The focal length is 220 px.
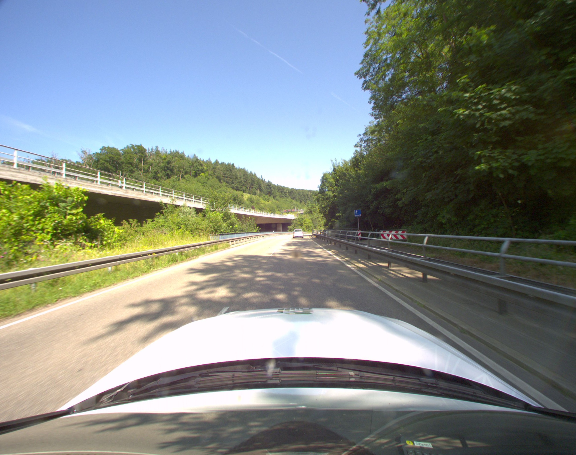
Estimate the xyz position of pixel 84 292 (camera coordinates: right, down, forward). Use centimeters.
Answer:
(-499, 157, 518)

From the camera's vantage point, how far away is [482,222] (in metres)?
8.08

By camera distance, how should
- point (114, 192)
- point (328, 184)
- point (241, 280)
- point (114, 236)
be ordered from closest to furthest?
1. point (241, 280)
2. point (114, 236)
3. point (114, 192)
4. point (328, 184)

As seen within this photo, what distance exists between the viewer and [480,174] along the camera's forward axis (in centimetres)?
609

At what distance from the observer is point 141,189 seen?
68.2 ft

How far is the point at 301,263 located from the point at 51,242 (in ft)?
32.6

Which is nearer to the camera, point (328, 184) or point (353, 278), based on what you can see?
point (353, 278)

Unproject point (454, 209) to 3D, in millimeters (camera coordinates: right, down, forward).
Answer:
(7680, -771, 10171)

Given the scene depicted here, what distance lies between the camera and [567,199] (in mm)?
7034

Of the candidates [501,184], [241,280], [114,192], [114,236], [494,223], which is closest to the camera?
[241,280]

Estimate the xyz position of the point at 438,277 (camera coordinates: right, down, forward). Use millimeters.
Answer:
(2986, 1036, 4401)

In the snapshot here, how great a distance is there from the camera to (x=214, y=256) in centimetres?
1188

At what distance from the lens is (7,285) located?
4157mm

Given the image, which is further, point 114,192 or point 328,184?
point 328,184

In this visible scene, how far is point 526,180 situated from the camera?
6.34m

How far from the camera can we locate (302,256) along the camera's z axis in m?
11.4

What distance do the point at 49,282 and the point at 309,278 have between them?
6.30 m

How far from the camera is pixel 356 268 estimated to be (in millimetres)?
8016

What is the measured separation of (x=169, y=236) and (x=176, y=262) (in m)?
6.16

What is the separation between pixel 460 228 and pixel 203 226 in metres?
18.2

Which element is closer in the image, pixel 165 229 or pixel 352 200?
pixel 165 229

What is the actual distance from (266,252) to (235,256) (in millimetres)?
2265

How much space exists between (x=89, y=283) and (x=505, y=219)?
42.3 ft
